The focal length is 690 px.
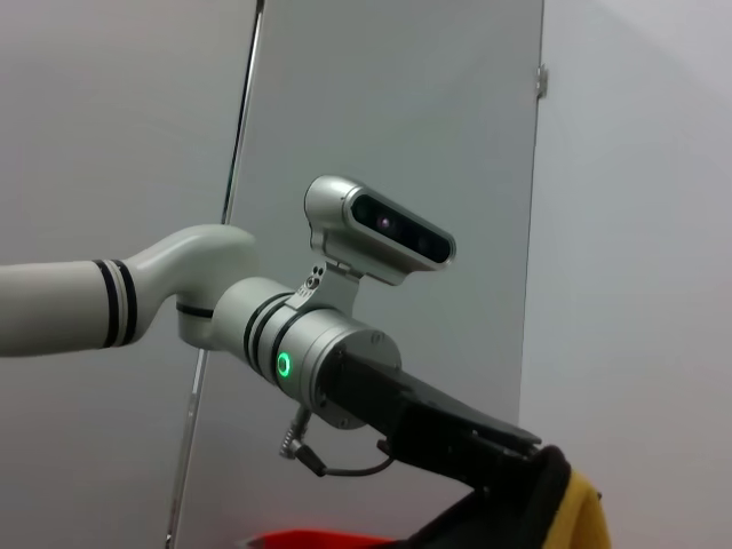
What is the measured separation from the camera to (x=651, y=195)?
744mm

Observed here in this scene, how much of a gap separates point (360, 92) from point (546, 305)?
1.134ft

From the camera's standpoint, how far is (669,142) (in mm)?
733

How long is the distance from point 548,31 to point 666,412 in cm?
53.2

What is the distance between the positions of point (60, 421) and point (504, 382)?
500 millimetres

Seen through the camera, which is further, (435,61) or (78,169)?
(435,61)

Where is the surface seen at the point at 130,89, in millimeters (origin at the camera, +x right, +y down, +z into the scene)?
(-255, -196, 732)

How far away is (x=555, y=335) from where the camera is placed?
83.7cm

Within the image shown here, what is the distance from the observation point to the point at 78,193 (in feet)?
2.310

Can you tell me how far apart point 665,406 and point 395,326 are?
0.968ft

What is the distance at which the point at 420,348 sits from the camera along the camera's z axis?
2.665 feet

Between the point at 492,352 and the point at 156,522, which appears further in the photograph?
the point at 492,352

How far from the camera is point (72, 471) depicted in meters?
0.643

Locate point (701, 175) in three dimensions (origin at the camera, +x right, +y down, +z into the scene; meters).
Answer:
(0.324, -0.100, 0.692)

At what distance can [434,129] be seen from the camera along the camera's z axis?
0.865 m

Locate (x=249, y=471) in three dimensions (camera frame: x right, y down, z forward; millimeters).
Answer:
(-125, 197, 700)

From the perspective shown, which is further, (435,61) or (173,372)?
(435,61)

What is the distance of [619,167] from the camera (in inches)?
31.13

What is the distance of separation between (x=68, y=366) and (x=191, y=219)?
0.190 m

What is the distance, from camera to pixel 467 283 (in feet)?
2.804

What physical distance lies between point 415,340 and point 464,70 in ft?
1.172
